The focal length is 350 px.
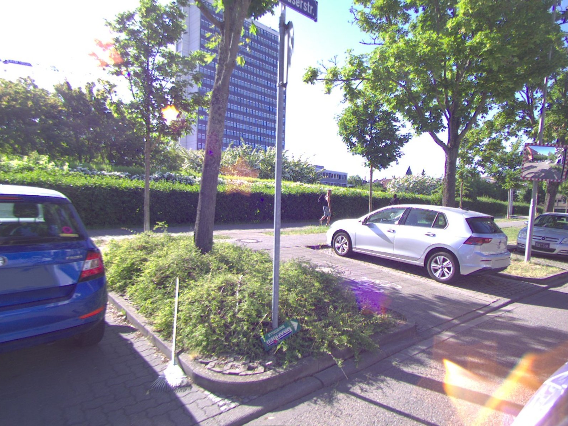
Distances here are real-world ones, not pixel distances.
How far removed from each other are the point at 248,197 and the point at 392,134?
674 cm

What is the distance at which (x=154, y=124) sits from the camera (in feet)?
29.0

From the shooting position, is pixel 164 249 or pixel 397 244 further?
pixel 397 244

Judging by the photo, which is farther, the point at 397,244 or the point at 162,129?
the point at 162,129

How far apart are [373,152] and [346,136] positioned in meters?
1.78

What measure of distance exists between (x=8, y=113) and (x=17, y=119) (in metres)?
1.12

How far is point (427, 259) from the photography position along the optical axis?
7.44m

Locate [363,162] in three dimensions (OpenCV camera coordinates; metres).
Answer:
(3.72, -2.29, 16.55)

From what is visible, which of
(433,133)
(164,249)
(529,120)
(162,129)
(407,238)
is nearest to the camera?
(164,249)

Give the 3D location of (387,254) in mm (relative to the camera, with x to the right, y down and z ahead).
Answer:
(2363, 910, 8115)

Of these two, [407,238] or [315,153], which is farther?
[315,153]

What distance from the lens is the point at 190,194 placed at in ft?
45.7

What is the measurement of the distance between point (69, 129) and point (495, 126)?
2546 cm

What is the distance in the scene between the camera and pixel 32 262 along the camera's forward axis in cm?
261

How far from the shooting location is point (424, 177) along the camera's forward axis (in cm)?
6347

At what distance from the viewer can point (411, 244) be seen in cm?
761

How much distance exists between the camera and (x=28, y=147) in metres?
23.7

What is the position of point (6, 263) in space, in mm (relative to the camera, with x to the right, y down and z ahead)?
(-1987, 351, 2472)

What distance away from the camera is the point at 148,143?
905 centimetres

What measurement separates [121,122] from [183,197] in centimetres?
520

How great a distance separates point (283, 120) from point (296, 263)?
460cm

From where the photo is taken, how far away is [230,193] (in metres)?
15.2

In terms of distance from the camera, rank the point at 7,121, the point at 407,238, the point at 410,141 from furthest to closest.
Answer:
the point at 7,121 > the point at 410,141 > the point at 407,238
